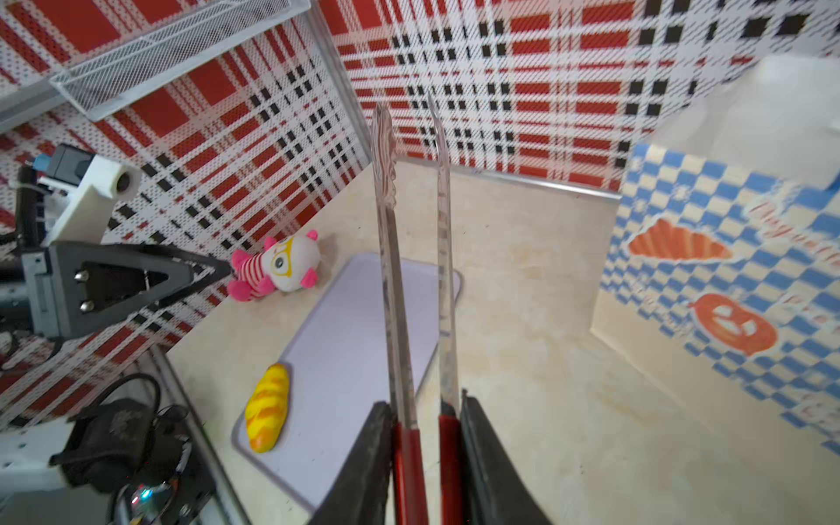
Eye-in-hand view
A crop window starts centred on the image; to bring it closer to the pink-and-white striped plush doll, should it slide left or right?
A) right
B) left
Answer:
B) left
After the wrist spins the camera 360 degrees about its viewing axis, where does the yellow loaf appear, right or left?
A) left
B) right
Answer:
A) left
Cropping in from just one edge, from which edge, top or bottom, would the yellow loaf survive longer than the pink-and-white striped plush doll?
A) top
B) bottom
Answer:
A) top
